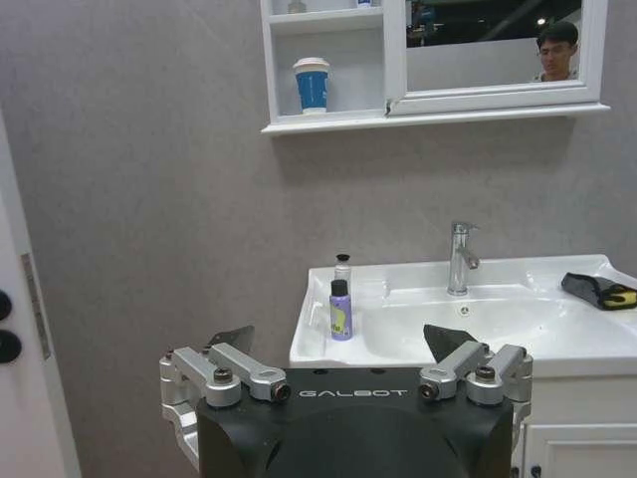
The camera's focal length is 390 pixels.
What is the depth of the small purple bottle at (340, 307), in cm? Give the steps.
True size ≈ 12.8 cm
Edge pixels: (339, 279), (342, 339)
Size in pixels = √((342 − 339)² + (339 − 279)²) = 60 px
Depth = focal length × true size ÷ size in pixels = 390 × 12.8 ÷ 60 = 83.2 cm
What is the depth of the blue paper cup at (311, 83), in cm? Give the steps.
True size ≈ 12.3 cm
Edge pixels: (311, 58), (311, 113)
Size in pixels = 113 − 58 = 55 px
Depth = focal length × true size ÷ size in pixels = 390 × 12.3 ÷ 55 = 87.2 cm
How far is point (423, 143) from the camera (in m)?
1.03
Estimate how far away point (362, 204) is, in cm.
107.1
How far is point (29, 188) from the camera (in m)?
1.11
